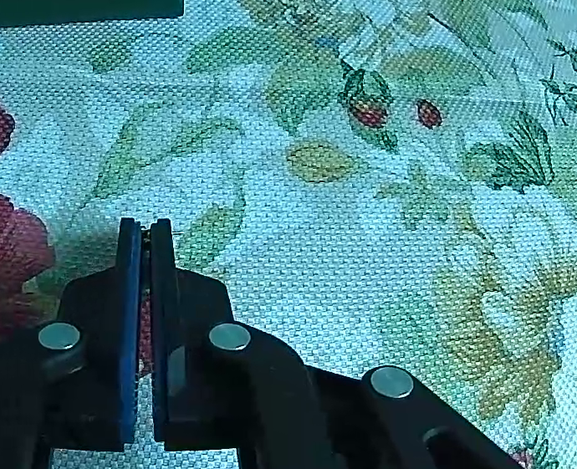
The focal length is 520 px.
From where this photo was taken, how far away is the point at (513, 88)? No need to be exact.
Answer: Somewhere near 0.18 metres.
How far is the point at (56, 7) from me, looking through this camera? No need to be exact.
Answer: About 0.15 metres from the camera.
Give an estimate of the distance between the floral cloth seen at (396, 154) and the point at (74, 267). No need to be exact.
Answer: Straight line: 0.10 metres.
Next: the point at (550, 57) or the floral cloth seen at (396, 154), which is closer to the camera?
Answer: That would be the floral cloth seen at (396, 154).
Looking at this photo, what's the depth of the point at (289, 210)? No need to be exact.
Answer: I'd estimate 0.15 metres.
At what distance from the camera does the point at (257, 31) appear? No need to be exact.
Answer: Approximately 0.17 metres.
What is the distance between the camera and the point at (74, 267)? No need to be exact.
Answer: Approximately 0.13 metres.
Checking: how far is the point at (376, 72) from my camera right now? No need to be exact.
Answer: Close to 0.17 metres.
